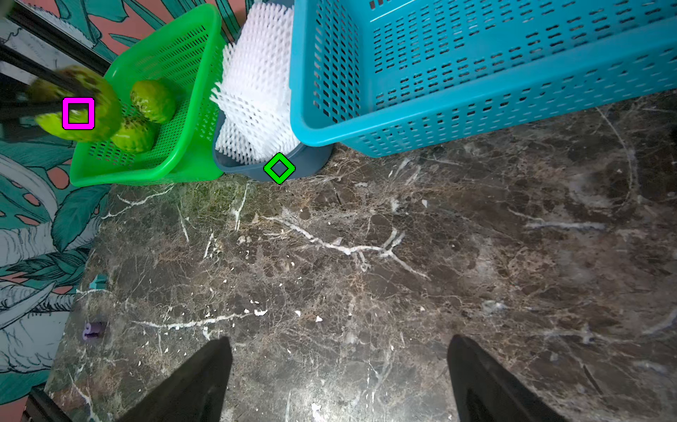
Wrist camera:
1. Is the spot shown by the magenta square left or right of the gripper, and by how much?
About 0.290 meters to the left.
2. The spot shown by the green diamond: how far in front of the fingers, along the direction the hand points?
Estimated 0.207 meters.
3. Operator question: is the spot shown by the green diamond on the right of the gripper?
No
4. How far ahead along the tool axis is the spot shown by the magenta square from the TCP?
Something like 0.222 meters.
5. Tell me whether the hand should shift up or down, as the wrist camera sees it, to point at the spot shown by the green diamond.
That's a move up.
